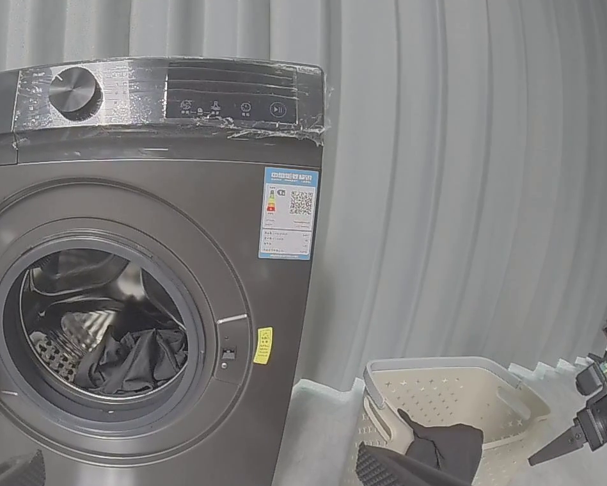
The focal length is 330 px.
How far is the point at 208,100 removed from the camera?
0.358m

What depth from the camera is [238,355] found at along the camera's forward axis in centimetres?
43.8

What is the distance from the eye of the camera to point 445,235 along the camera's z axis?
1.169 m

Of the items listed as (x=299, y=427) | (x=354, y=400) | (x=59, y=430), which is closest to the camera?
(x=59, y=430)

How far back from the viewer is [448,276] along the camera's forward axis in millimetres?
1199

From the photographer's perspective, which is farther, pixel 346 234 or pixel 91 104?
pixel 346 234

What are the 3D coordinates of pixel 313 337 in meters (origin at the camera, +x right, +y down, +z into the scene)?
(0.041, 0.320, 1.145)

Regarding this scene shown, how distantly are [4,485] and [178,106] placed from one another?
37.8 cm

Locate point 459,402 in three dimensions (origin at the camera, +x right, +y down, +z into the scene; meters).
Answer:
(0.423, 0.386, 0.804)

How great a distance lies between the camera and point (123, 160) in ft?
1.127

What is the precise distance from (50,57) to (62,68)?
0.643 meters

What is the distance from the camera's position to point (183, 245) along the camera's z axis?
0.392m

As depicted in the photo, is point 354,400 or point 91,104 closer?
point 91,104

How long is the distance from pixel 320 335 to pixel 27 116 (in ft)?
3.430

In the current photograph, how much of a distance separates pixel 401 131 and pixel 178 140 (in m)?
0.868

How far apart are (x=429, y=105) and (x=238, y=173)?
887mm

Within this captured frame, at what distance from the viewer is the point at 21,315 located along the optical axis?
15.38 inches

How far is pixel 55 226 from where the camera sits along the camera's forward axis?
34.1 centimetres

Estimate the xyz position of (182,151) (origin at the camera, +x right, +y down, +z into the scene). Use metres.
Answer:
(-0.133, -0.108, 0.362)

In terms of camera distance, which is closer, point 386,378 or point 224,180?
point 224,180

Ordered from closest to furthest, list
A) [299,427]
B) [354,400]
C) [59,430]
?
1. [59,430]
2. [299,427]
3. [354,400]

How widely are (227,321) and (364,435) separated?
16.80 inches

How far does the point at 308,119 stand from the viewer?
392 millimetres
